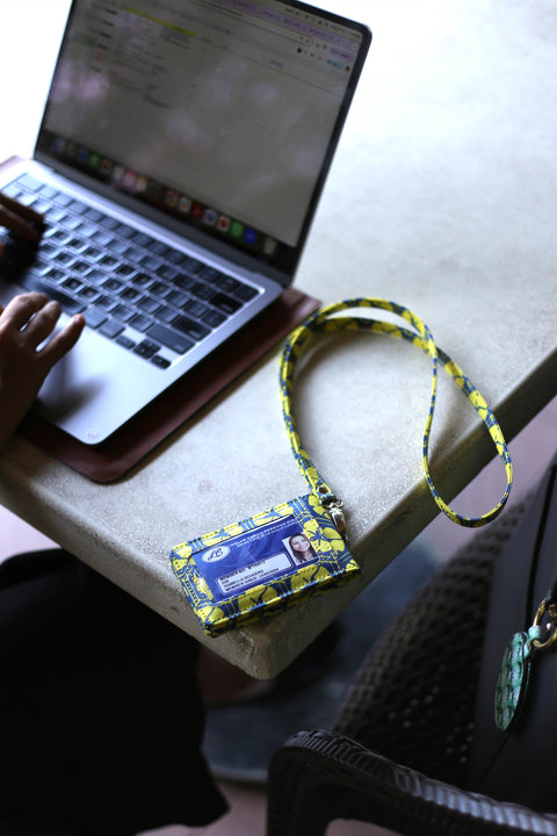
pixel [537, 302] observed depth: 88.1 centimeters.
pixel [440, 74] behind the yellow patterned lanyard at [418, 340] (depth): 21.0 centimeters.
point-to-point distance pixel [537, 302]–the yellow patterned lanyard at [418, 340]: 9.8 centimeters.
measured depth of pixel [17, 431]: 80.5 centimeters.
